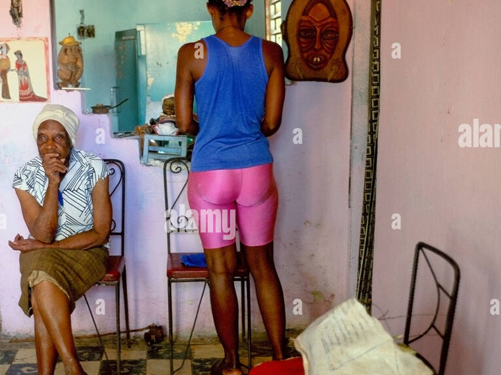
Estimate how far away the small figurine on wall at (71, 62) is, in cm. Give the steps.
Endpoints: (70, 35), (70, 88)
Real size ≈ 27.6 cm
Size in pixels = 88 - 35 = 53 px
Focal length ≈ 700 px
Distance = focal length × real size / size in pixels = 700 × 27.6 / 53 = 364.5 cm
